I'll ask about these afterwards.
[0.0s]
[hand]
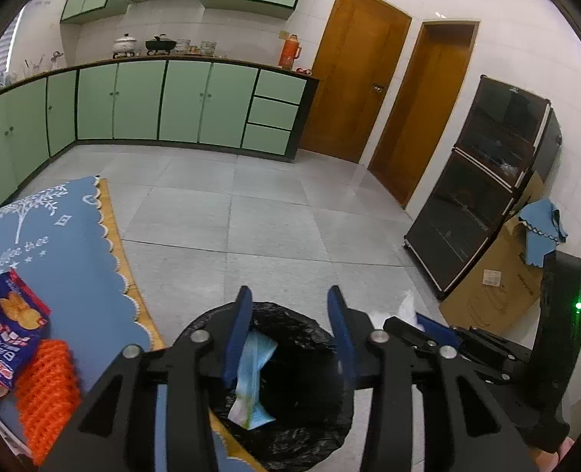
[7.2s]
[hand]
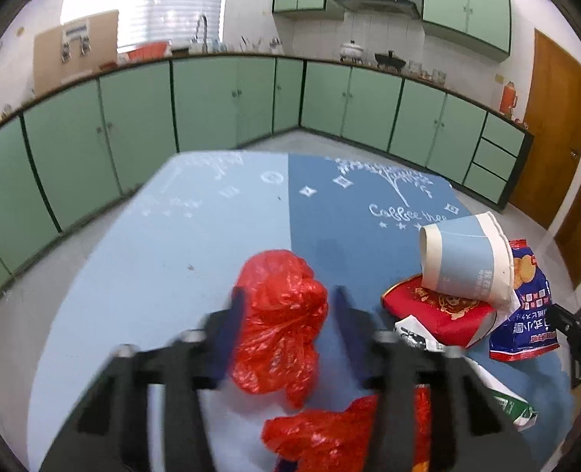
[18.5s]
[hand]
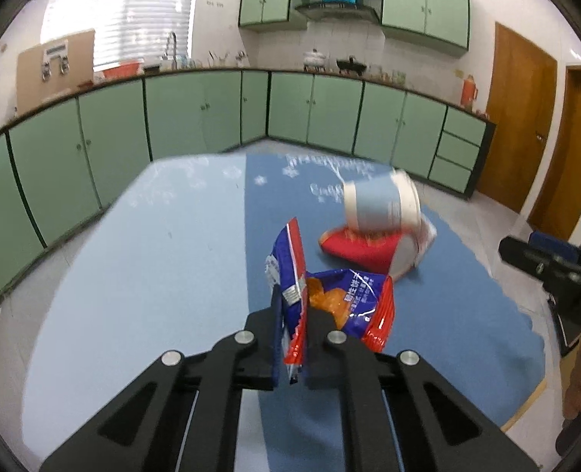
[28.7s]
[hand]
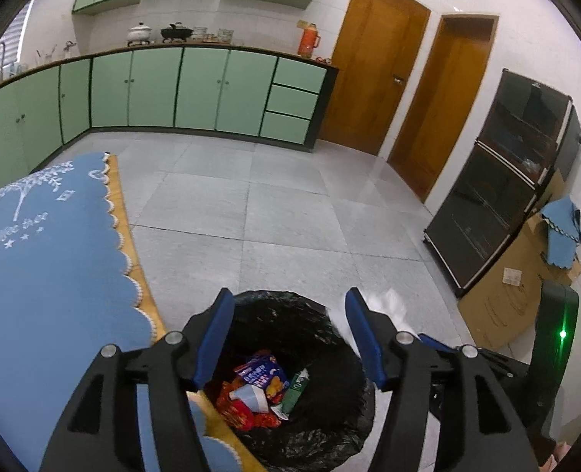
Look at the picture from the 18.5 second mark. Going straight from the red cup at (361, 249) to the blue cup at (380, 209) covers 0.04 m.
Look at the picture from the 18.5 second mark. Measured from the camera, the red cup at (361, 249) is 0.22 m away.
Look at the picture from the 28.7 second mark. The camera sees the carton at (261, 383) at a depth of 0.45 m.
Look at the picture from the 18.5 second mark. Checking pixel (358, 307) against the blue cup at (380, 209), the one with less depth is pixel (358, 307).
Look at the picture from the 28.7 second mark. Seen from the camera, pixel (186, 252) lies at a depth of 0.84 m.
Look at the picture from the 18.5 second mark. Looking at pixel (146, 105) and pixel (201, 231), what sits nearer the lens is pixel (201, 231).
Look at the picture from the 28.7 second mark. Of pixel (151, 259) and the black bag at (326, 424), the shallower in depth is the black bag at (326, 424).
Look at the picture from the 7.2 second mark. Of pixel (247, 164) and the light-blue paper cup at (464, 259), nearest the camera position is the light-blue paper cup at (464, 259).
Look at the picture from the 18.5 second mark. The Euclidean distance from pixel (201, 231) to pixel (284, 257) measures 0.19 m.
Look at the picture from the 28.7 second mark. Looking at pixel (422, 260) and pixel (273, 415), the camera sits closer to pixel (273, 415).
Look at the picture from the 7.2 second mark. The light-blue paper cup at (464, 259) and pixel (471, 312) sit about 0.04 m from each other.
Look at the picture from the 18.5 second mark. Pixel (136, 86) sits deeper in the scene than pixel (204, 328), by 0.77 m.
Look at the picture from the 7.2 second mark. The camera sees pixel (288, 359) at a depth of 0.12 m.
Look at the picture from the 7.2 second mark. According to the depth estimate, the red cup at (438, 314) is 0.14 m from the camera.
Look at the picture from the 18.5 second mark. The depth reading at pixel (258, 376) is 0.06 m.
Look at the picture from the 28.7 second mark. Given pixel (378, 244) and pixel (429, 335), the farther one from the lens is pixel (378, 244).
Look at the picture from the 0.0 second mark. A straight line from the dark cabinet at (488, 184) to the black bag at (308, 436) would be 1.22 m long.
